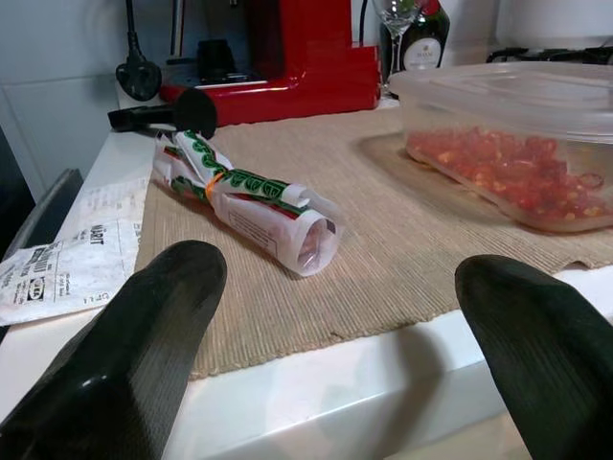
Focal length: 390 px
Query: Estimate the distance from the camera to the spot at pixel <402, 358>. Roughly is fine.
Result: 13 cm.
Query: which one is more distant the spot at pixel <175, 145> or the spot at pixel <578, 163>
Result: The spot at pixel <175, 145>.
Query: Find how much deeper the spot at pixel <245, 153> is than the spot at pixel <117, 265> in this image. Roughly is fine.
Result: 16 cm.
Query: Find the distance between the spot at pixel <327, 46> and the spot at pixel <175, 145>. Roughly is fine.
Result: 27 cm.
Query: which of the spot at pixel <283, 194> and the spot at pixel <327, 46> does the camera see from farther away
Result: The spot at pixel <327, 46>.
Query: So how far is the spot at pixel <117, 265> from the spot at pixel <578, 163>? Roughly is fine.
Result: 21 cm.
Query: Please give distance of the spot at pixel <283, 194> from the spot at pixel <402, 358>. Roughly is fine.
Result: 8 cm.
